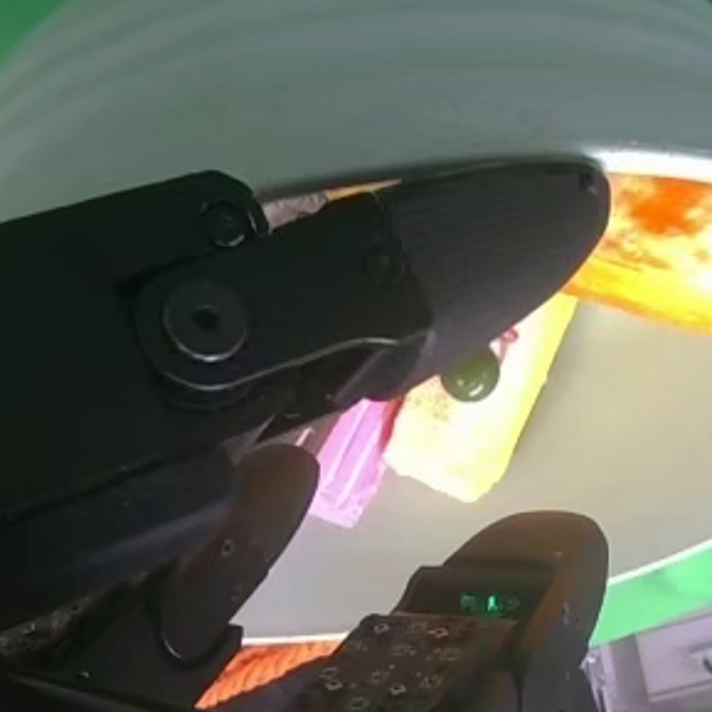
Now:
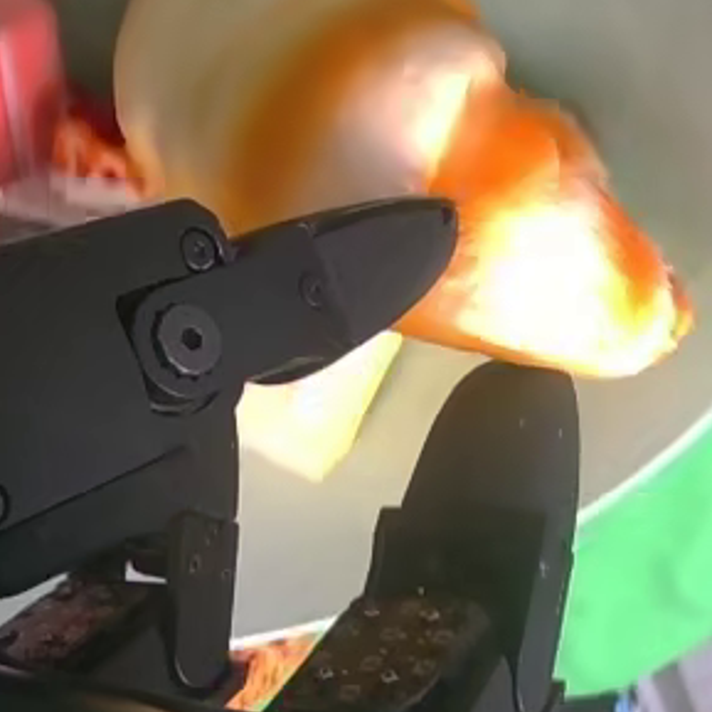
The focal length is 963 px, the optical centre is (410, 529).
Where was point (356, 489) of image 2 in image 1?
[442, 522]
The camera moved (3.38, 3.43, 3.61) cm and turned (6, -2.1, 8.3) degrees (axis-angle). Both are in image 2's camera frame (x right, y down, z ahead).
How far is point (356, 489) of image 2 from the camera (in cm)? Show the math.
Same point in image 1: (442, 522)
Lens distortion: small
Corrected for the turn = (442, 522) rotated by (-6, 2.1, -8.3) degrees = (483, 616)
Disparity in x = 483 - 356 = 127 px
Pixels from centre = 483 - 410 = 73 px
Depth = (focal length * move right - pixels from centre * move ahead) / disparity = (963 * 3.38 - 73 * 3.61) / 127 = (3254.94 - 263.53) / 127 = 2991.41 / 127 = 23.6 cm
